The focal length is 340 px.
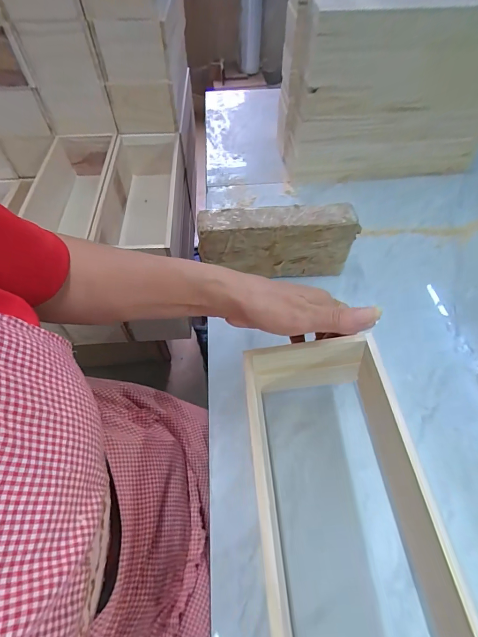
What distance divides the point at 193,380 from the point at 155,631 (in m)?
0.871

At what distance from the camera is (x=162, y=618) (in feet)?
1.141

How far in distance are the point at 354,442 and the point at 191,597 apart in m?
0.239

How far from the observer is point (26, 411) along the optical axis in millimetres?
181

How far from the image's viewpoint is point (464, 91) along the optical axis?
1.690 ft

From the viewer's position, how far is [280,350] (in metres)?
0.325

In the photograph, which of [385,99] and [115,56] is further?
[115,56]

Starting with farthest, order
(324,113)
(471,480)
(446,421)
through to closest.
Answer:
(324,113) → (446,421) → (471,480)

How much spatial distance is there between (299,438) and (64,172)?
29.37 inches

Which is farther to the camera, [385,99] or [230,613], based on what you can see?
[385,99]

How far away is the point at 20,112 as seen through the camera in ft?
2.148

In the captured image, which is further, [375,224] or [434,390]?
[375,224]

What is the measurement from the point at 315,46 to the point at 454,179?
1.146 feet

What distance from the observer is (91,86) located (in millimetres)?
641

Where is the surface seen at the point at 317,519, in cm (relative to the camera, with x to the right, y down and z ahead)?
(7.9, 20.2, 34.1)

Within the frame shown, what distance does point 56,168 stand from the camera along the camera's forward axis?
0.746m

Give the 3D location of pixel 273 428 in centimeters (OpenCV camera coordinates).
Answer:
(3.9, 12.5, 38.5)

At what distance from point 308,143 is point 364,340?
42.0 centimetres

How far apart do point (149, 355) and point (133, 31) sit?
88.6 cm

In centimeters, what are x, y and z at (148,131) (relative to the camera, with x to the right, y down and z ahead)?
(-18.7, -38.8, 70.4)

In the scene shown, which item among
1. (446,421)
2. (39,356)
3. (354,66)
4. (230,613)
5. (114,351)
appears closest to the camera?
(39,356)

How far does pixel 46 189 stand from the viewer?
30.83 inches

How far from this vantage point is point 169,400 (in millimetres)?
503
